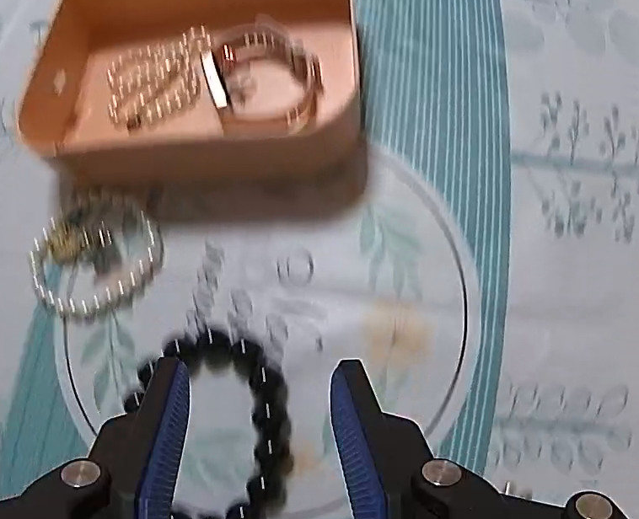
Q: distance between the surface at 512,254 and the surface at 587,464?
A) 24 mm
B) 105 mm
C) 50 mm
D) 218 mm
B) 105 mm
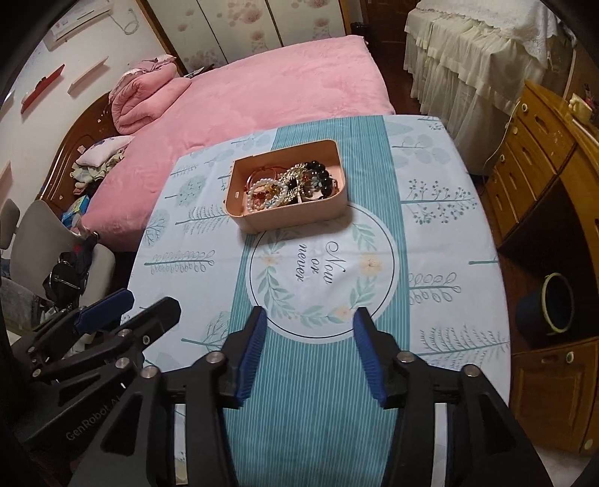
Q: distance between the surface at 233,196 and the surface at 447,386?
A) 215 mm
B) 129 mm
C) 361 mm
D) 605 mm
C) 361 mm
